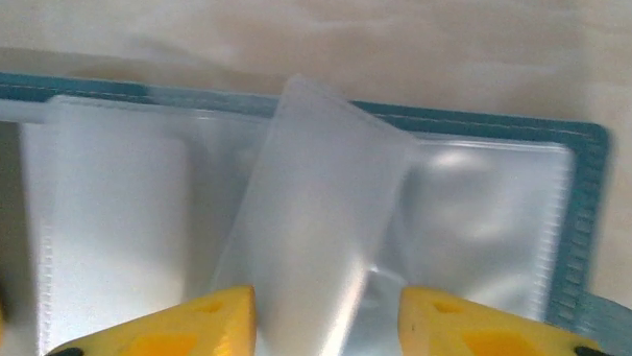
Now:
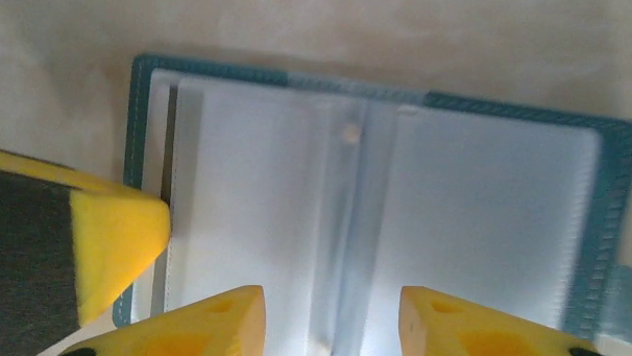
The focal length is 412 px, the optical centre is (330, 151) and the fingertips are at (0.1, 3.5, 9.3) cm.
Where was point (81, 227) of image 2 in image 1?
out of view
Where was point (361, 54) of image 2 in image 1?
[254, 54]
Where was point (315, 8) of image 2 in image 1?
out of view
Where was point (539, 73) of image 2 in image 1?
[489, 71]
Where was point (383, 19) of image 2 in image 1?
[279, 3]
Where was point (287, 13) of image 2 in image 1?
out of view
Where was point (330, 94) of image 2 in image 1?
[212, 112]
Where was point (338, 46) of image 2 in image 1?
[221, 44]
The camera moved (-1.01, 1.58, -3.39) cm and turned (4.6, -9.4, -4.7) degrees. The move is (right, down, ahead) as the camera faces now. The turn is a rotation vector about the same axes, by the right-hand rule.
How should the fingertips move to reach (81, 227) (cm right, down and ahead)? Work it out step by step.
Match in image 1: out of view, so can't triangulate
Estimated depth ≈ 10.0 cm
Right of the camera = (x − centre x) × depth ÷ focal length = (81 − 330) × 10.0 ÷ 412 = -6.0 cm
Down from the camera = (y − centre y) × depth ÷ focal length = (227 − 151) × 10.0 ÷ 412 = 1.8 cm
Offset = (right, down, depth) − fingertips = (-6.0, 1.8, 10.0) − (0.1, 3.5, 9.3) = (-6.1, -1.7, 0.7) cm
Between the fingers? no
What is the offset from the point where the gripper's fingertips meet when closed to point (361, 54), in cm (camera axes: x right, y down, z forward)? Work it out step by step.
Match in image 1: (254, 54)
Lens distortion: small
Corrected for the turn = (254, 54) rotated by (-4.6, 9.4, 4.7) degrees = (330, 87)
Disparity in y = 87 − 54 = 33 px
Pixels from centre = 87 − 151 = -64 px
Depth = (focal length × move down − pixels from centre × move ahead) ÷ disparity = (412 × 1.58 − (-64) × (-3.39)) ÷ 33 = (650.96 − 216.96) ÷ 33 = 434 ÷ 33 = 13.2 cm
Right of the camera = (x − centre x) × depth ÷ focal length = (361 − 330) × 13.2 ÷ 412 = 1.0 cm
Down from the camera = (y − centre y) × depth ÷ focal length = (54 − 151) × 13.2 ÷ 412 = -3.1 cm
Offset = (right, down, depth) − fingertips = (1.0, -3.1, 13.2) − (0.1, 3.5, 9.3) = (0.9, -6.6, 3.9) cm
Between the fingers? no
